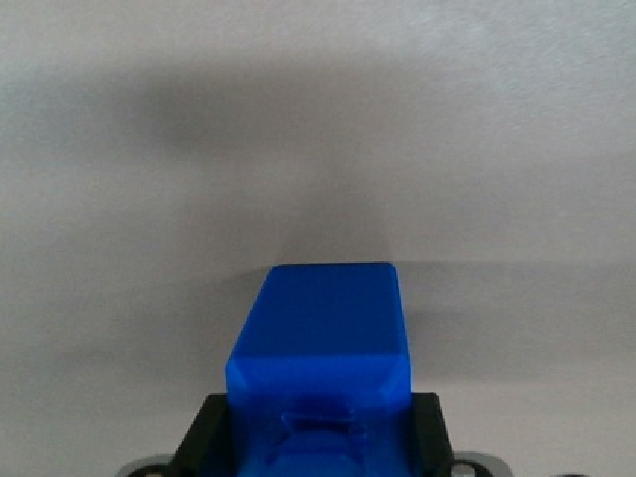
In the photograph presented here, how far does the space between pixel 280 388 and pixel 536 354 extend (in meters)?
0.114

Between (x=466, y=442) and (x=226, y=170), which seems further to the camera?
(x=466, y=442)

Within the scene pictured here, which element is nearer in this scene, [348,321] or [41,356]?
[348,321]

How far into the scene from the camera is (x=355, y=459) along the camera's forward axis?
13.9 centimetres

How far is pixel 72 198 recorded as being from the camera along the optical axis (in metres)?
0.215

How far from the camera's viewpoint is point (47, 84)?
204mm

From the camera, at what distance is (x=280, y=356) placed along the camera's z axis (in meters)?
0.153

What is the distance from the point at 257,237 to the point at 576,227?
114mm

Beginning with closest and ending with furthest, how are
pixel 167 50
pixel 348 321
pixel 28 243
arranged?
pixel 348 321 → pixel 167 50 → pixel 28 243

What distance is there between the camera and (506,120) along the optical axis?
194mm

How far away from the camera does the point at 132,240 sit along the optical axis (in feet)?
0.713

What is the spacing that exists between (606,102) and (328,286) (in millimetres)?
113

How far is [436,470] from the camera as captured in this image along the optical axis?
0.364 ft

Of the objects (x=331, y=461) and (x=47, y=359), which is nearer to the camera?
(x=331, y=461)

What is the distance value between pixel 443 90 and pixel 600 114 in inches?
2.13

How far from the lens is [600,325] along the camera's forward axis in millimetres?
211

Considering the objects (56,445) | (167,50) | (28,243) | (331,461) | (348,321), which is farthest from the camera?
(56,445)

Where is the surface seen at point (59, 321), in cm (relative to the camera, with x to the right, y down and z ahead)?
(-9.6, 3.1, 22.9)

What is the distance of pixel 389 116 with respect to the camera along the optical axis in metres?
0.197

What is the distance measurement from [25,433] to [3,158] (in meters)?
0.110

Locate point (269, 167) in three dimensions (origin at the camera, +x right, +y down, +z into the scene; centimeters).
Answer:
(-1.7, -2.5, 20.5)

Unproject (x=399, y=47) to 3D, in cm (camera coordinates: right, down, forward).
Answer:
(2.7, -6.3, 19.0)

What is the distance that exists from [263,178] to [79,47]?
0.247 ft
